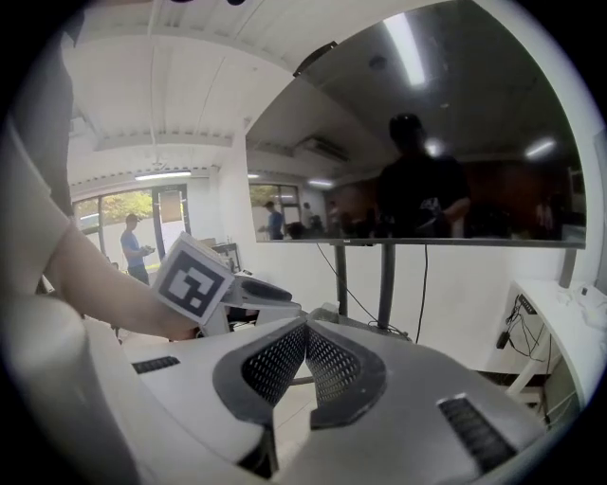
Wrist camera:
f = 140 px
### How far is the point at (380, 174) from where the picture was taken (feet)?
1.0

### How far is the point at (222, 219) from where the picture was taken (feet)?
10.2

### How far is the point at (220, 239) from where the picture was taken (feet)?
11.0

### How far is the point at (300, 256) from where the picture was taken (feet)?
4.6

### How far is the point at (202, 143) from where the picture was taken (feet)?
6.0

